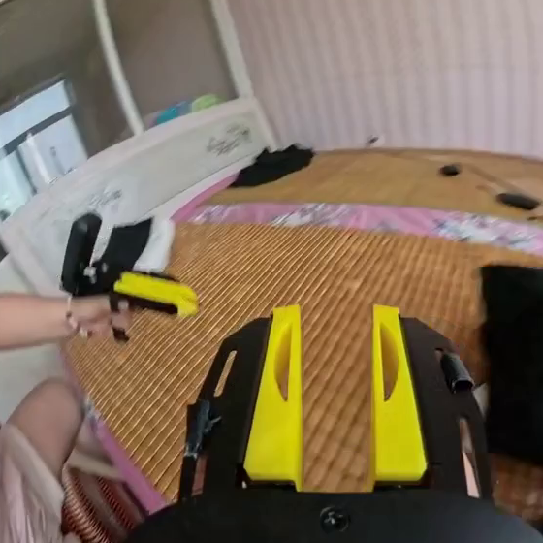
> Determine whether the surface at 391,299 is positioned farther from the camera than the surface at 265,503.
yes
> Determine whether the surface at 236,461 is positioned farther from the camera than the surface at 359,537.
yes
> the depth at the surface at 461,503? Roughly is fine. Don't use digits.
three centimetres
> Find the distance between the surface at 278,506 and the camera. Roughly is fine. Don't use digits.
four centimetres
